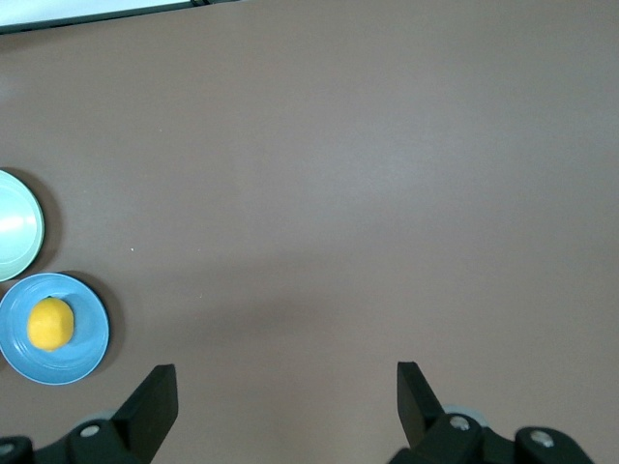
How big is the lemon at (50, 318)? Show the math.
True size ≈ 8.9 cm
Edge pixels: (50, 297), (50, 351)
Apparent size = 351 - 297 = 54 px
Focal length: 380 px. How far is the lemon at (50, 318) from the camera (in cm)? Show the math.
Depth = focal length · true size / apparent size = 380 · 8.9 / 54 = 62.6 cm
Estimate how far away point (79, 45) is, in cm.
62.4
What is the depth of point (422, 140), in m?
0.61
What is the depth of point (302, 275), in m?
0.64
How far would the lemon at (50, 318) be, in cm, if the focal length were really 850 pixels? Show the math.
Depth = focal length · true size / apparent size = 850 · 8.9 / 54 = 140.1 cm
